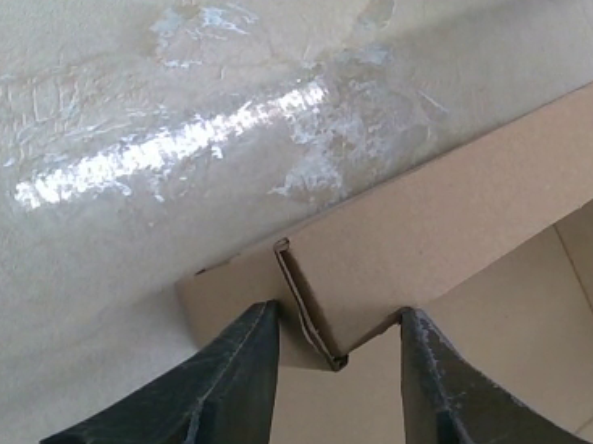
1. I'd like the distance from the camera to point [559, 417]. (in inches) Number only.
12.5
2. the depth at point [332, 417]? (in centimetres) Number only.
27.5
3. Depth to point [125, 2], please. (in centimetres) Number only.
25.5
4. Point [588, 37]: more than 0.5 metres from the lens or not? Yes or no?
No
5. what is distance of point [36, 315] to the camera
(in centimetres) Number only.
23.7
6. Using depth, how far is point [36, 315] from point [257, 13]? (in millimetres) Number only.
151
